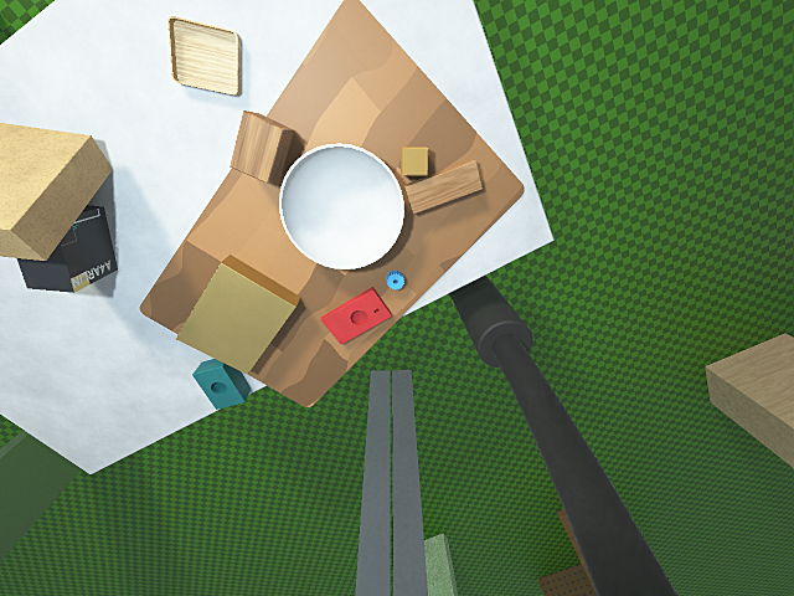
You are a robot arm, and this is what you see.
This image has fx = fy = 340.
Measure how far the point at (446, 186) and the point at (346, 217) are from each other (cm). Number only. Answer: 13.6
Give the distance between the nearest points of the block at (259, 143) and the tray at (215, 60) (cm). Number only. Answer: 2.8
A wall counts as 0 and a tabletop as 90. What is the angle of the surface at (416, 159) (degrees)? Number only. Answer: 90
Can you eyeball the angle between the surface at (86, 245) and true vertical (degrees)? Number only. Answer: 0
